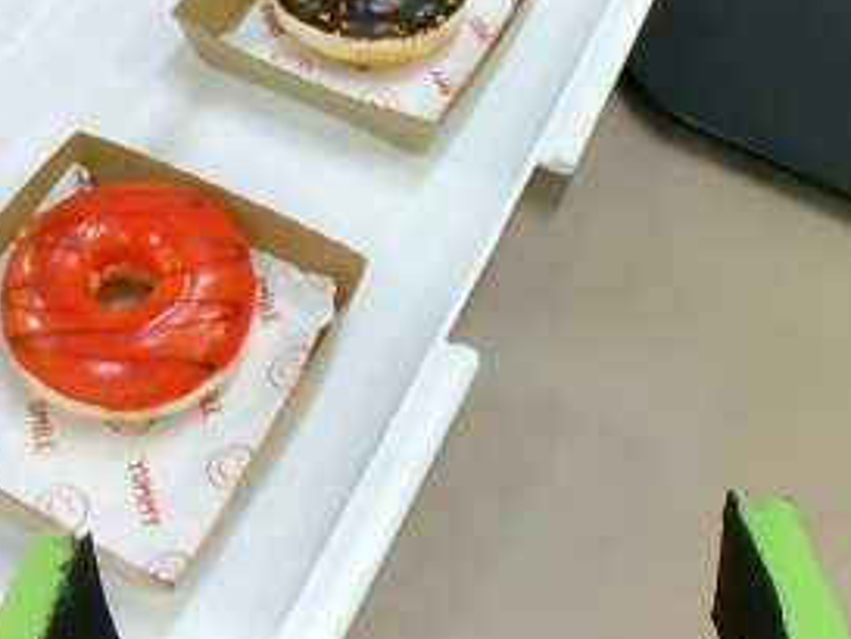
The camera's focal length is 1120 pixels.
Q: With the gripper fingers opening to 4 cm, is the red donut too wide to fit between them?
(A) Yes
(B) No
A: A
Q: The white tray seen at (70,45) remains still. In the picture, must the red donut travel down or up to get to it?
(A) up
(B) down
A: A
